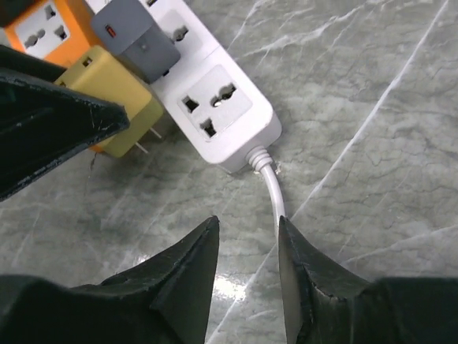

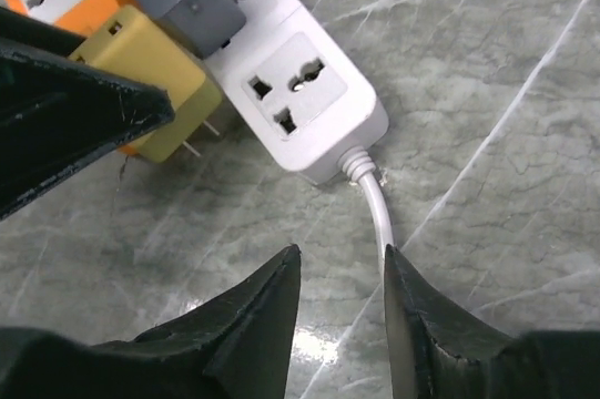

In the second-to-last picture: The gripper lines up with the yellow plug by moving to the left.
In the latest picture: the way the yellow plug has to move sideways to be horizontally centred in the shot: right.
